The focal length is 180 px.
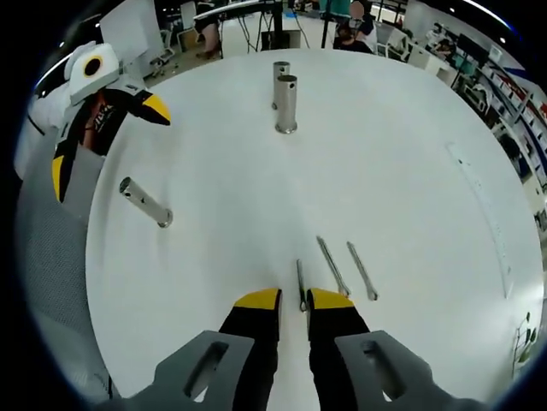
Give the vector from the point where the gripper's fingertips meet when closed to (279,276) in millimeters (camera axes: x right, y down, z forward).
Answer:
(-7, -14, 2)

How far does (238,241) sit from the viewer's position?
13.9 centimetres

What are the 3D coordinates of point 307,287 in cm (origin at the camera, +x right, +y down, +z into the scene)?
(1.7, 5.6, 12.3)

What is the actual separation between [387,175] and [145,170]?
0.280m

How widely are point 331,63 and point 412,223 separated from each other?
1.257 feet

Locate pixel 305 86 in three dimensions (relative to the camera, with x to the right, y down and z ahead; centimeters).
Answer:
(3.5, -19.8, 24.4)

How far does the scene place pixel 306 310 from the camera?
0.116m

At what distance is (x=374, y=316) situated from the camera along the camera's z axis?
0.110 meters

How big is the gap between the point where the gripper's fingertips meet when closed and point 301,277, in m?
0.015

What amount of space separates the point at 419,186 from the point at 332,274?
14.1cm

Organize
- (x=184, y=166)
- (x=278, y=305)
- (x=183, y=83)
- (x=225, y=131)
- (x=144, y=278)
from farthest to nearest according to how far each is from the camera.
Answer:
(x=183, y=83) → (x=225, y=131) → (x=184, y=166) → (x=144, y=278) → (x=278, y=305)

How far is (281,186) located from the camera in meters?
0.160

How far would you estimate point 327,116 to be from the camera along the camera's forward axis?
0.206 m

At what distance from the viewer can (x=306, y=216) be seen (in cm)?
14.8

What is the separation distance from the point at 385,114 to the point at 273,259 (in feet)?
0.849

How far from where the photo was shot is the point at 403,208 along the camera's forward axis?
0.150 metres

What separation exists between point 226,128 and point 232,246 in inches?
5.71

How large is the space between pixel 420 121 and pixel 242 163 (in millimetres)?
300

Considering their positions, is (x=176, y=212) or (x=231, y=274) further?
(x=176, y=212)

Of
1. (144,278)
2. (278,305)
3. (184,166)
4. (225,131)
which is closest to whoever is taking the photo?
(278,305)

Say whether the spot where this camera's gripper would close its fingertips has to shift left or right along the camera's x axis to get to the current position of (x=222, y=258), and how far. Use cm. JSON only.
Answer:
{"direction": "left", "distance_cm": 5.1}

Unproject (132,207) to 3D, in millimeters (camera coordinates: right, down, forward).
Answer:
(-171, -3, 153)

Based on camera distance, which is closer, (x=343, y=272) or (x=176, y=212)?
(x=343, y=272)

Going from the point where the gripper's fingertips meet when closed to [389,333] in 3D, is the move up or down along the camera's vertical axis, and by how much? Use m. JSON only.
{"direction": "down", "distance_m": 0.036}

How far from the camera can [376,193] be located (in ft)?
0.515

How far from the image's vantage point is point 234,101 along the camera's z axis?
0.742 feet

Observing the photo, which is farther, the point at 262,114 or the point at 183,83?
the point at 183,83
